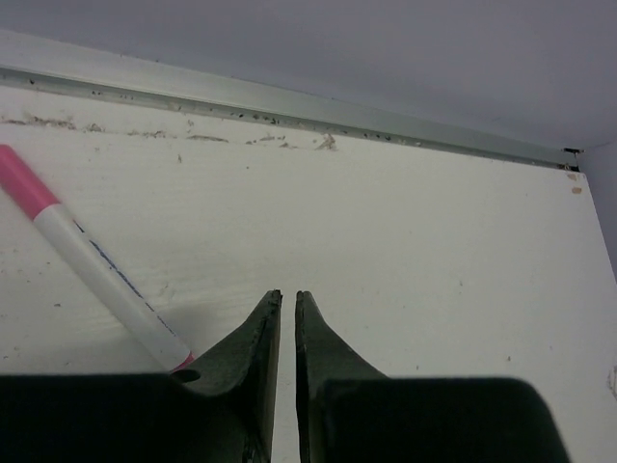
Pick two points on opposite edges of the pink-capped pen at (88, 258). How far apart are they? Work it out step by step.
True size ≈ 1.4 cm
Endpoints: (74, 271), (99, 249)
Size in the image = √((99 − 74)² + (271 − 249)²) = 33 px
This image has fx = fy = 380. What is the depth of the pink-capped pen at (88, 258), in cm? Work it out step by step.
Distance from the camera = focal length × true size ÷ size in the image = 380 × 1.4 ÷ 33 = 16.1 cm
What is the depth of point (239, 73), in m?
0.233
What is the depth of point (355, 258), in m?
0.249
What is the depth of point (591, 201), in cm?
50.0
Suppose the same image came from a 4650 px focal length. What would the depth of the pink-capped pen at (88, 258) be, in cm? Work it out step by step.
Distance from the camera = focal length × true size ÷ size in the image = 4650 × 1.4 ÷ 33 = 197.3 cm
